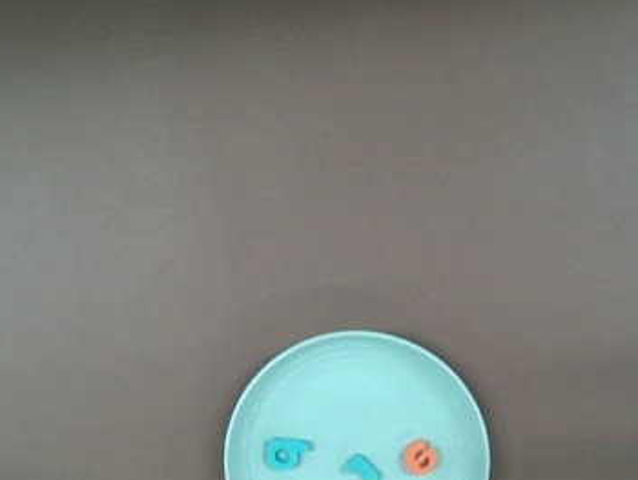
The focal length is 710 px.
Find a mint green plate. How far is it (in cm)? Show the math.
Position in the image: (356, 395)
Edges: (225, 460), (489, 460)
Apparent size = 489 − 225 = 264 px
Physical size ≈ 20.0 cm
Depth = focal length × physical size / apparent size = 710 × 20.0 / 264 = 53.8 cm
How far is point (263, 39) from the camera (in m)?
0.533
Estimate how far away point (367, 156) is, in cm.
53.7
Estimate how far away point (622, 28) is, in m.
0.525
